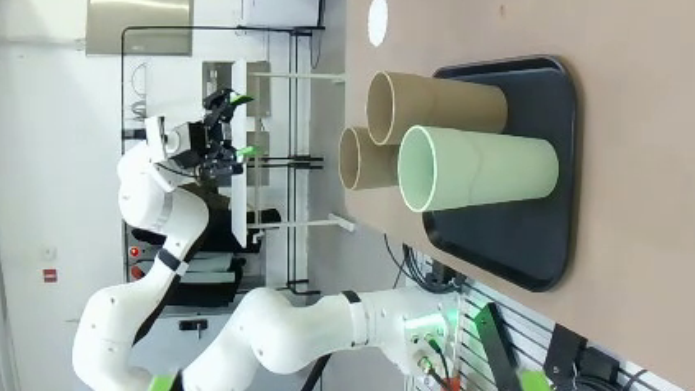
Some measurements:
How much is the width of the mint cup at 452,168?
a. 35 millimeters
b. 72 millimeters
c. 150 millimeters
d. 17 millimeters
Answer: b
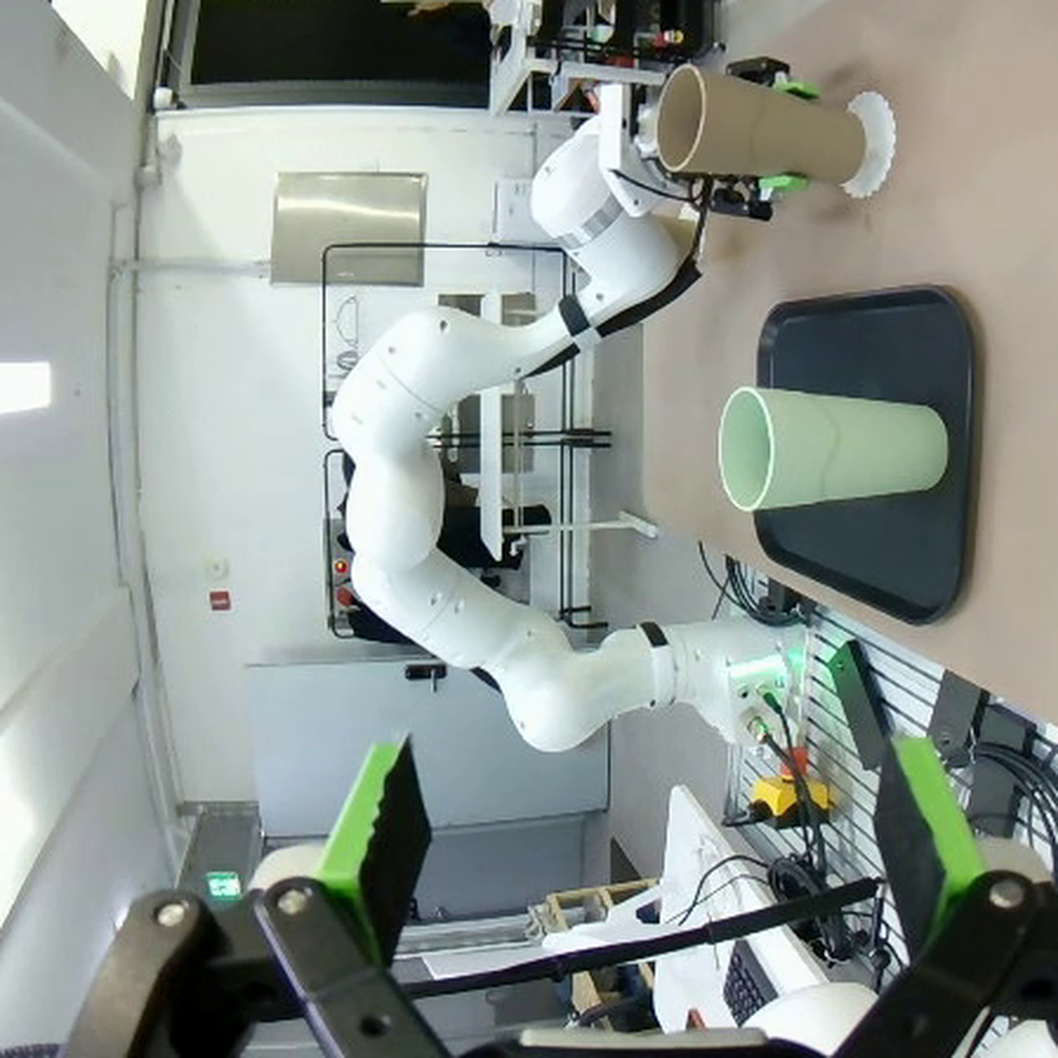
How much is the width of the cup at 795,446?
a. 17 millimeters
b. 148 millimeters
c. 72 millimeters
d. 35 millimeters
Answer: c
